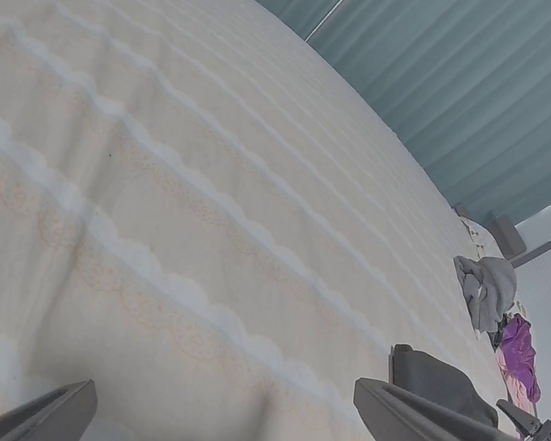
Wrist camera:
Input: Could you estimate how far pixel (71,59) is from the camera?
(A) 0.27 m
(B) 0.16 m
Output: B
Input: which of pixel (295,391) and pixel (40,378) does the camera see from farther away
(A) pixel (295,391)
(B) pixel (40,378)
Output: A
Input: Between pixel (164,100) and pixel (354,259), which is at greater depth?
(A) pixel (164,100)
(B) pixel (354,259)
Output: B
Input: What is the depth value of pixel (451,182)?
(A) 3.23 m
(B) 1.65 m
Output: B
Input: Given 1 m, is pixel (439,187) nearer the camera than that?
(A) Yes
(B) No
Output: B
